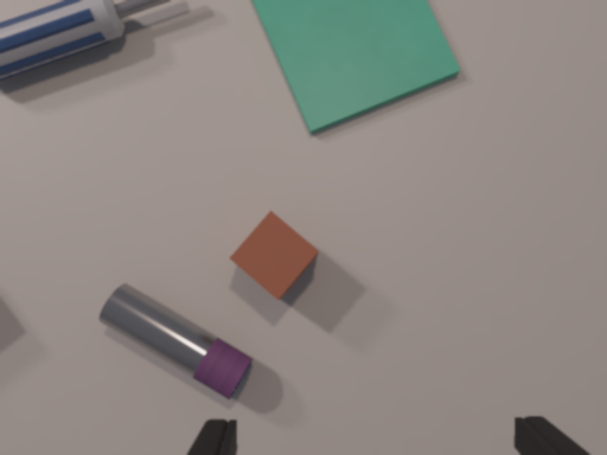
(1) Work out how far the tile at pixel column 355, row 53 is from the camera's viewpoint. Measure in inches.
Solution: 10.2 in
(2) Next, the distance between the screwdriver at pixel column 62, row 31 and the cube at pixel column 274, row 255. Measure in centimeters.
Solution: 15.0 cm
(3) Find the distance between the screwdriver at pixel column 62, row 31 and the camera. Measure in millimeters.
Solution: 244 mm
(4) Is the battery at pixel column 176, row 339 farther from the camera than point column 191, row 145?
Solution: nope
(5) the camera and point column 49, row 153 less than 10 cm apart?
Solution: nope
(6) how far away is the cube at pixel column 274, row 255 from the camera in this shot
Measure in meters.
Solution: 0.222 m
